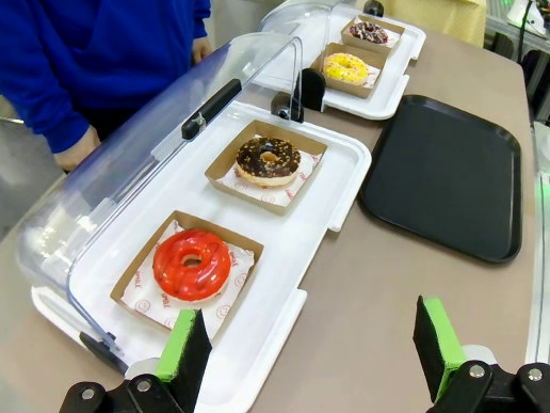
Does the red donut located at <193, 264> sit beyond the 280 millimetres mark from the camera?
yes

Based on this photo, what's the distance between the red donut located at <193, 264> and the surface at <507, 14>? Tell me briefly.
About 1479 millimetres apart.

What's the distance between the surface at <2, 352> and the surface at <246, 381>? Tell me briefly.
About 322 millimetres, straight-line.

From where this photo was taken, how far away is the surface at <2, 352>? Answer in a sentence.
It's 385 millimetres away.

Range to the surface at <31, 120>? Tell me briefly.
Looks like 567 millimetres.

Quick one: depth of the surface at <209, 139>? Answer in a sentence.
The depth is 622 millimetres.

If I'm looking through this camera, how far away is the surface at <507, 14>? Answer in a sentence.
It's 1178 millimetres away.

